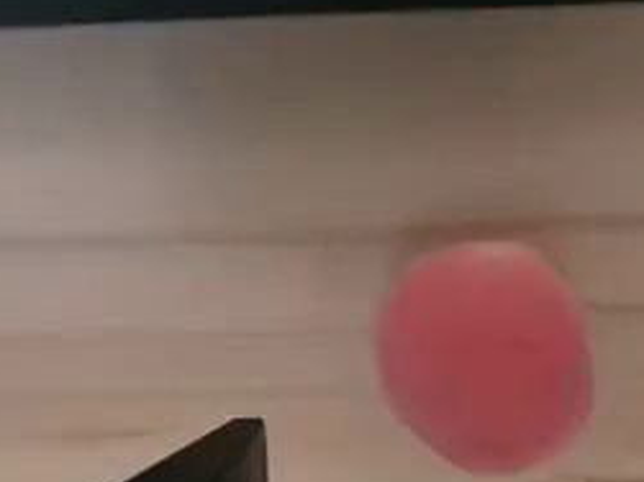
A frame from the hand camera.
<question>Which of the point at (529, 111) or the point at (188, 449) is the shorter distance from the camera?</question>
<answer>the point at (188, 449)</answer>
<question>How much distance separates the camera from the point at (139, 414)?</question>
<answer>14.7 centimeters</answer>
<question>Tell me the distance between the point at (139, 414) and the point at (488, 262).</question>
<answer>6.8 centimeters</answer>
